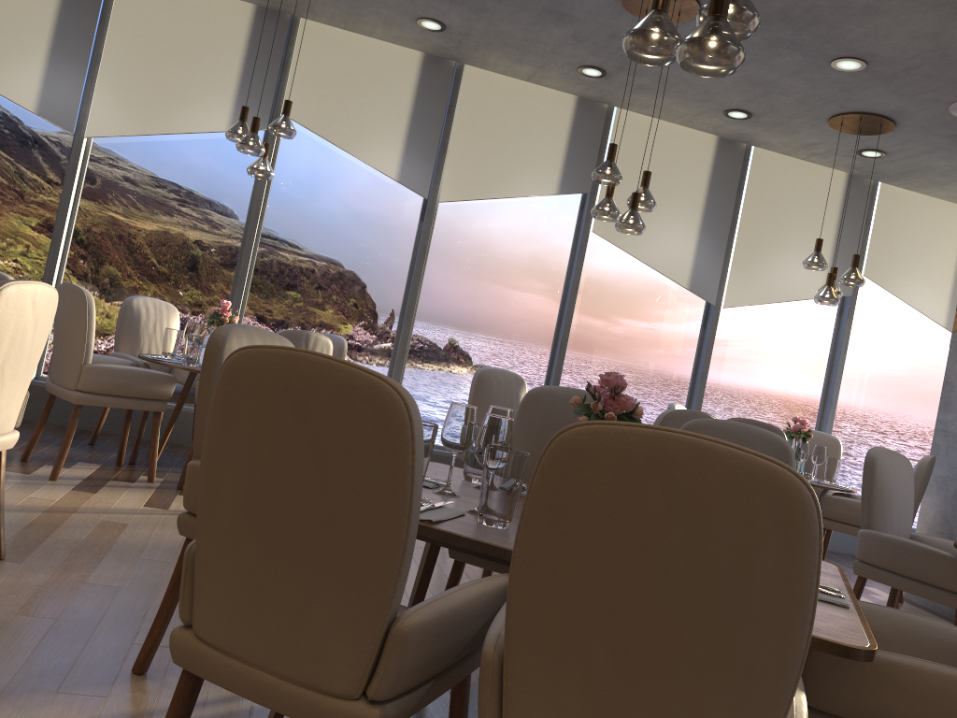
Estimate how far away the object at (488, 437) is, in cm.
203.6
